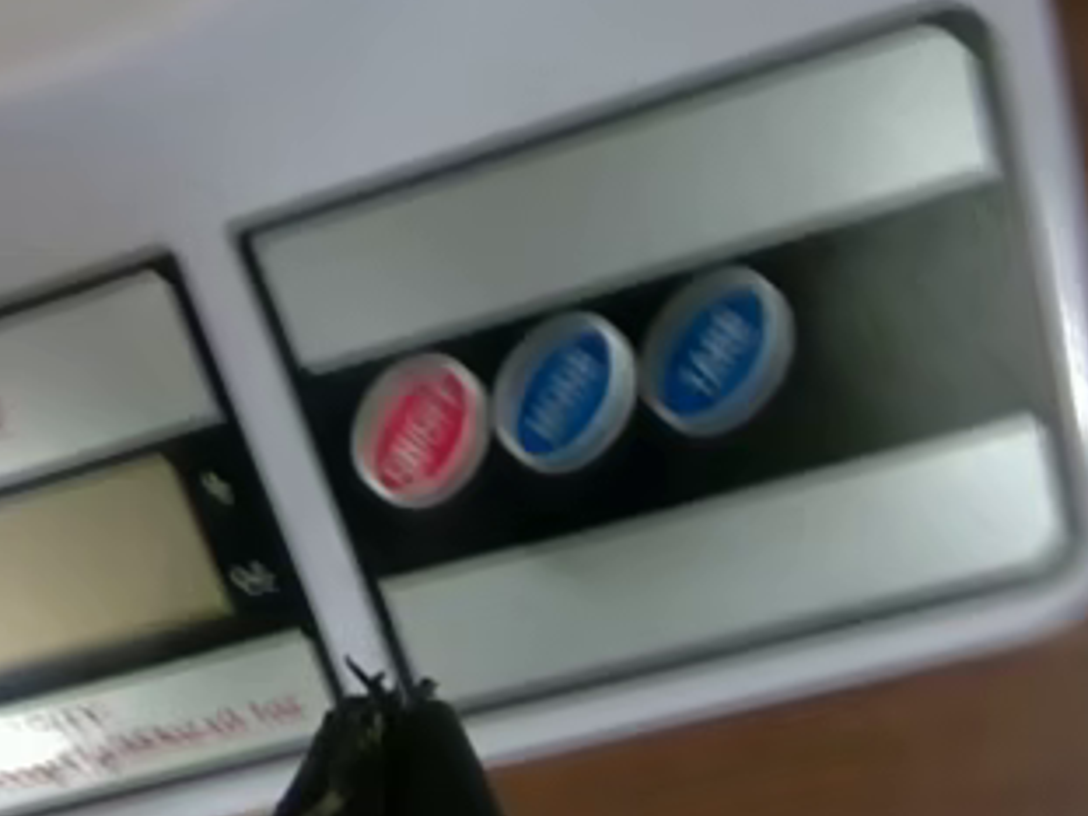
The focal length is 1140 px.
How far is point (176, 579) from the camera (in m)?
0.117
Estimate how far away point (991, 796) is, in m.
0.129
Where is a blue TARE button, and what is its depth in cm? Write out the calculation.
Location: (718, 341)
Edges: (657, 413), (778, 291)
Span in the image = √((778 − 657)² + (413 − 291)²) = 172 px
True span ≈ 1.6 cm
Depth = focal length × true span / span in the image = 1140 × 1.6 / 172 = 10.6 cm
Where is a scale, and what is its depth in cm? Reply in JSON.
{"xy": [456, 316], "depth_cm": 10.7}
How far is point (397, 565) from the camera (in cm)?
11.5
